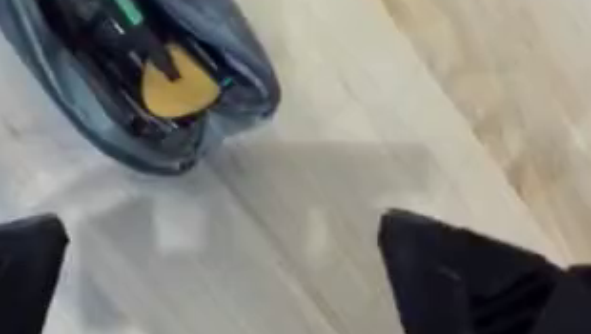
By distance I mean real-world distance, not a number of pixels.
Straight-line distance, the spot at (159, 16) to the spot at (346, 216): 15.8 cm.
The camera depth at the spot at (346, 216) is 41.7 cm.
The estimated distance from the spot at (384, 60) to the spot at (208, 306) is 17.6 cm.
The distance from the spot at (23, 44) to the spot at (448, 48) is 24.0 cm.
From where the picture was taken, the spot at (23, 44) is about 30.5 cm away.
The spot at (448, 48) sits 42.0 cm from the camera.
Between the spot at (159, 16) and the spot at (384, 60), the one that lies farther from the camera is the spot at (384, 60).
